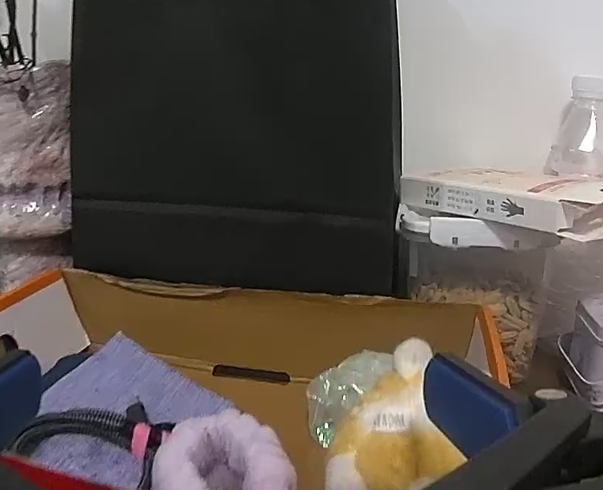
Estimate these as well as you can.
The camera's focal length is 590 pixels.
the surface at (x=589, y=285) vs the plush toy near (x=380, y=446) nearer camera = plush toy near (x=380, y=446)
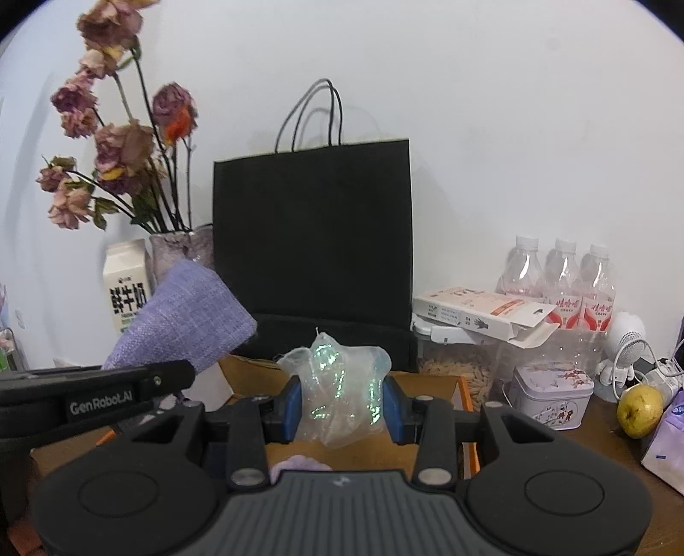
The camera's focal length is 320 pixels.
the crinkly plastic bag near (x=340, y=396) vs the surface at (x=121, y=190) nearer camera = crinkly plastic bag near (x=340, y=396)
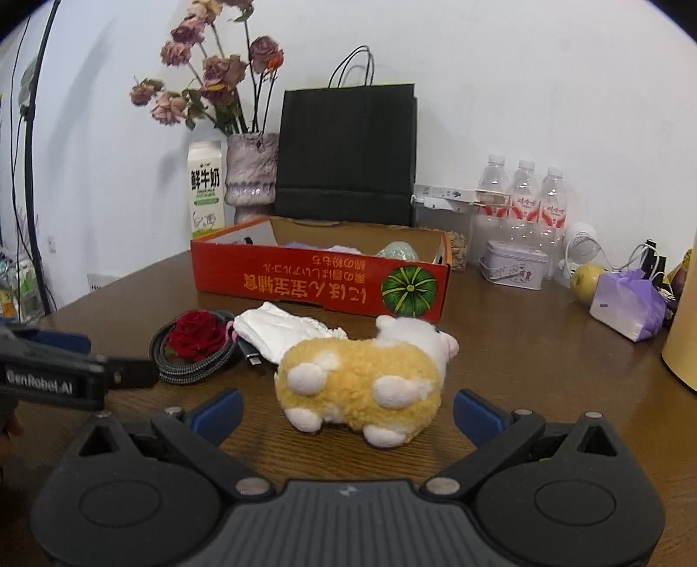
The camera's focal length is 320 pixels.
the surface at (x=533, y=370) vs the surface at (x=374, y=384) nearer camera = surface at (x=374, y=384)
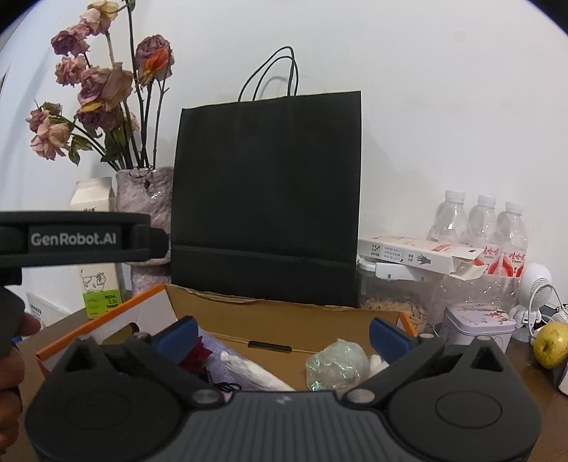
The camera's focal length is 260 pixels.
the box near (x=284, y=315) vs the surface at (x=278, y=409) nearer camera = surface at (x=278, y=409)
